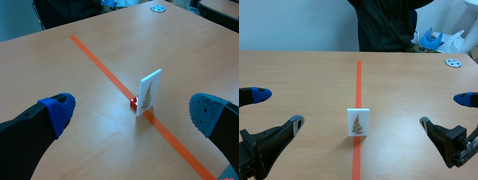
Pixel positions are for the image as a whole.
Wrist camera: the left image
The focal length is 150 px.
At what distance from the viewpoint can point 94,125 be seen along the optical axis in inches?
12.92

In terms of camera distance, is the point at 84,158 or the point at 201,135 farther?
the point at 201,135

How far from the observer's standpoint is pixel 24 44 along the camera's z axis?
499mm

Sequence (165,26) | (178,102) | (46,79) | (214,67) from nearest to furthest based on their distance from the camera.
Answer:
1. (178,102)
2. (46,79)
3. (214,67)
4. (165,26)

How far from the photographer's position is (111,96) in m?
0.38

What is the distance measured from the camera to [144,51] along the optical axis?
502 mm

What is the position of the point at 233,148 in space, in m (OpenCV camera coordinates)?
(0.061, 0.030, 0.078)

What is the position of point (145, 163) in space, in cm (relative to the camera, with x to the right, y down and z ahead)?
(4.9, 13.6, 28.4)

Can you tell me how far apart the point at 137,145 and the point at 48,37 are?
19.12 inches

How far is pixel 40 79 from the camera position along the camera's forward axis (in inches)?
15.96

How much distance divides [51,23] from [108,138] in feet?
2.65

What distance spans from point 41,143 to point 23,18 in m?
1.08

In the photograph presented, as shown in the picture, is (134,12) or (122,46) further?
(134,12)

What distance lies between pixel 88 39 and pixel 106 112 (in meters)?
0.31

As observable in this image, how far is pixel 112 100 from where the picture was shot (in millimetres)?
371

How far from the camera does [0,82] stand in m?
0.39

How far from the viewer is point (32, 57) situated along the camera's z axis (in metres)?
0.46
